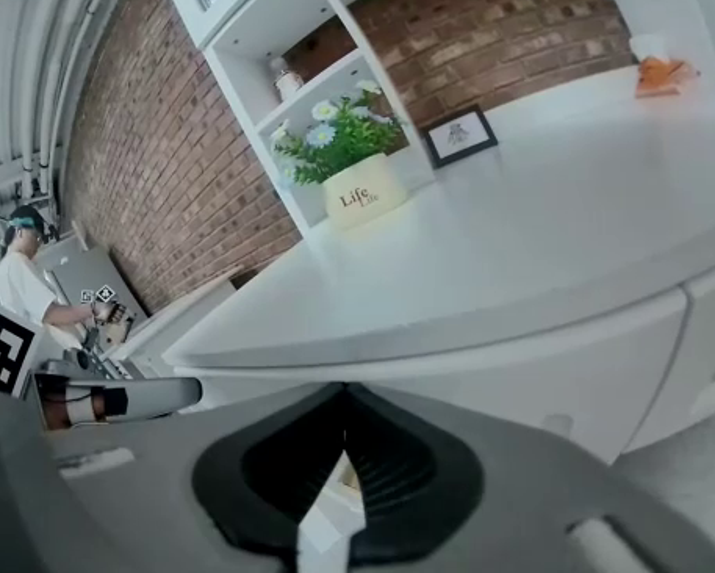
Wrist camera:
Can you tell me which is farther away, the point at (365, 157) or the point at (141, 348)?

point at (141, 348)

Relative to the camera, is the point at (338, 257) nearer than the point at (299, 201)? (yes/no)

yes

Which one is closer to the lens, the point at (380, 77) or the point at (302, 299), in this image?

point at (302, 299)

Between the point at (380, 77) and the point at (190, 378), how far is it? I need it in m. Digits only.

0.464

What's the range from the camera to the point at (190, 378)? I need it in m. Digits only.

0.168

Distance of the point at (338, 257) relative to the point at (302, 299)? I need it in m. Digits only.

0.069

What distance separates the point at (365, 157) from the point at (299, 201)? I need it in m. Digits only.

0.231

